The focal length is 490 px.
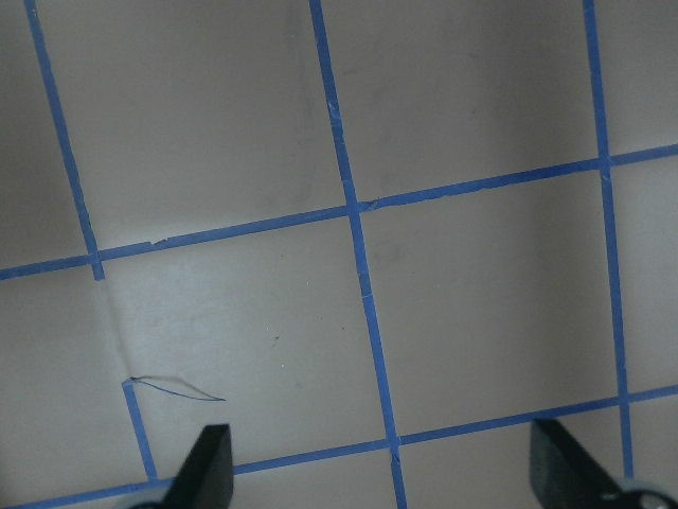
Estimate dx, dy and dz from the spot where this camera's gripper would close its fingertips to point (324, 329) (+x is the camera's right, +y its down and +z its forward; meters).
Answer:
(-0.028, 0.015, 0.318)

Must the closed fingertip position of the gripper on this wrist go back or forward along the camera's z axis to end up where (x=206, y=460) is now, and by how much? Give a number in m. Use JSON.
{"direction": "back", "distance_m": 0.038}

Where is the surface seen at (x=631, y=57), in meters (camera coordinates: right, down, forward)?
(0.262, -0.177, 0.442)

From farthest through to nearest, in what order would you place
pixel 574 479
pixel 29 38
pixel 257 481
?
1. pixel 257 481
2. pixel 29 38
3. pixel 574 479

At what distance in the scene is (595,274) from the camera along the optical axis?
475 mm

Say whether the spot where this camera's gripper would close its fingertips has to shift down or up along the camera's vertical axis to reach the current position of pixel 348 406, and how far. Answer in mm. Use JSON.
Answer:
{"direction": "down", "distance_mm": 94}

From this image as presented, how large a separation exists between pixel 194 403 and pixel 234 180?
0.732 ft

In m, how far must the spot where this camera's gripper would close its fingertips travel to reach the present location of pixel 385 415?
0.35

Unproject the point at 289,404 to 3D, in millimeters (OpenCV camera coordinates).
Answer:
(-51, 149, 490)

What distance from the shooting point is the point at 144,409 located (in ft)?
1.60

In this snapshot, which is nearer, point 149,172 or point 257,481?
point 149,172

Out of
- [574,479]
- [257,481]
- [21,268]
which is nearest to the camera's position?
[574,479]

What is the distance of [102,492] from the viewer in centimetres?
50.2

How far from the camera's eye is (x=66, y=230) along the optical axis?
456 mm

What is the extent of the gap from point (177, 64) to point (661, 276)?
1.623 feet

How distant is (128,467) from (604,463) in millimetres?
489

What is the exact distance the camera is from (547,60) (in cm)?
44.1

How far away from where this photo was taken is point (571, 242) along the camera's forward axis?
1.539ft

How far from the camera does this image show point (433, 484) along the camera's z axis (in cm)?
50.8

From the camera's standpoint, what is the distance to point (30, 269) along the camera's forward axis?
46.1 centimetres

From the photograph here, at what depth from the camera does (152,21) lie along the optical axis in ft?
1.40

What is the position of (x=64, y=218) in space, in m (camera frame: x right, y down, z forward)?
(-0.256, -0.033, 0.454)

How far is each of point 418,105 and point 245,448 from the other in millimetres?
373

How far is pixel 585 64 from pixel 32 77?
1.617 feet

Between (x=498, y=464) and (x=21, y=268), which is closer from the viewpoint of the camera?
(x=21, y=268)

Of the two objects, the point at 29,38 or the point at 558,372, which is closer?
the point at 29,38

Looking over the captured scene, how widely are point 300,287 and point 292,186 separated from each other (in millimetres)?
96
